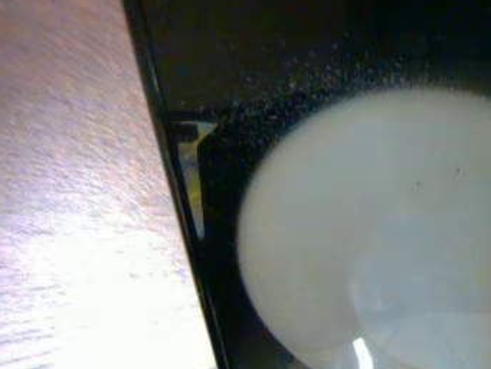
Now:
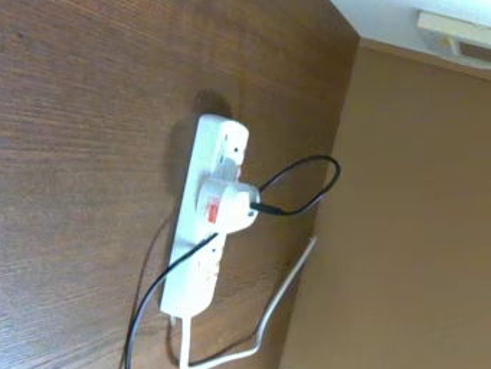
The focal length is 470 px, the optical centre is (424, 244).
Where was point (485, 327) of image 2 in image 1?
out of view
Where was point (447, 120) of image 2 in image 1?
out of view
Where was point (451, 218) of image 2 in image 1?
out of view
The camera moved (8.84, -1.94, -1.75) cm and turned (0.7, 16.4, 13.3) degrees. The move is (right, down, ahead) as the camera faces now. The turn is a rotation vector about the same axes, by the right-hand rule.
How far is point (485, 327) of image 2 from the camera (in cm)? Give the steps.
Same point in image 1: out of view, so can't triangulate
Estimated depth ~ 83.5 cm
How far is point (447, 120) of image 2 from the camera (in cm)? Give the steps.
Same point in image 1: out of view, so can't triangulate
Estimated depth ~ 81.2 cm
